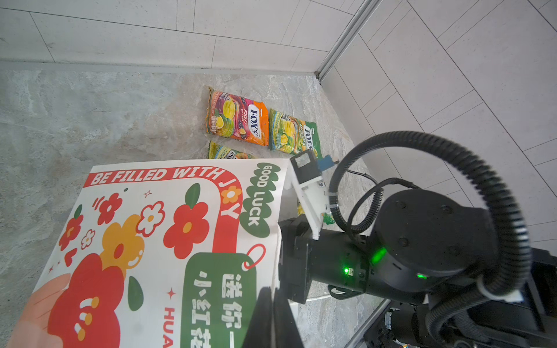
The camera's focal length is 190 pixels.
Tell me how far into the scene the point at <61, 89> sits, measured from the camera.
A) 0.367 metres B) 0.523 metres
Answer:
A)
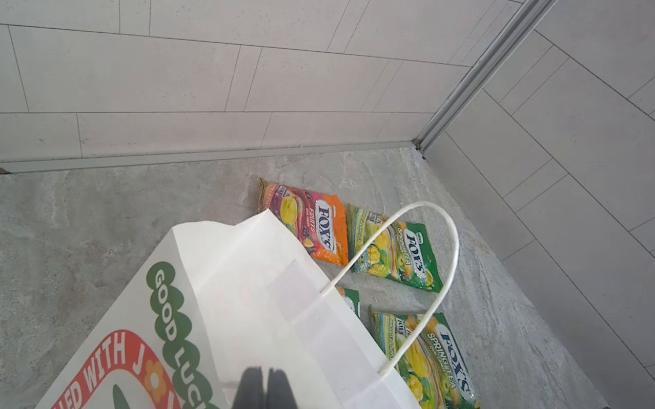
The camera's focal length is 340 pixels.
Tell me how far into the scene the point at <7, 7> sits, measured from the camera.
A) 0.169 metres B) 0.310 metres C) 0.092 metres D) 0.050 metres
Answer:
B)
